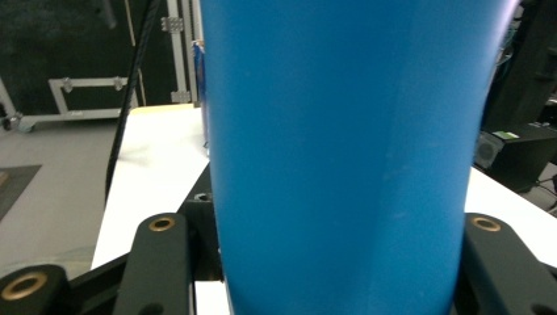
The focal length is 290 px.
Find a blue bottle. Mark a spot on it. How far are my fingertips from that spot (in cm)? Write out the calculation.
Where the fingertips would meet: pixel (300, 173), depth ~ 11.2 cm
Blue bottle: pixel (348, 80), depth ~ 4.1 cm
Forward = object depth - fingertip depth = 4.1 - 11.2 = -7.1 cm
Right of the fingertips ~ 0.1 cm
Down from the fingertips ~ -1.8 cm
Total distance = sqrt(forward**2 + right**2 + down**2) = sqrt((-7.1)**2 + 0.1**2 + (-1.8)**2) = 7.3 cm
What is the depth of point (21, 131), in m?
1.856
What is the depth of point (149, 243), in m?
0.068
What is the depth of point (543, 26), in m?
1.267
